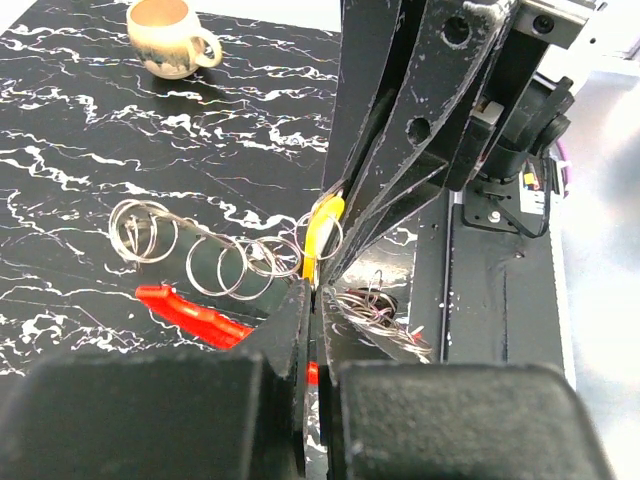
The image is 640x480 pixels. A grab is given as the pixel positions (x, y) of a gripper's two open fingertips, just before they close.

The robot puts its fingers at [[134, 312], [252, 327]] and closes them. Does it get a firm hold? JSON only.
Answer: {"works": true}

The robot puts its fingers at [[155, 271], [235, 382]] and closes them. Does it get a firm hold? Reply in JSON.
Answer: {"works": true}

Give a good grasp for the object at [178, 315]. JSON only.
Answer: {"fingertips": [[174, 353], [207, 295]]}

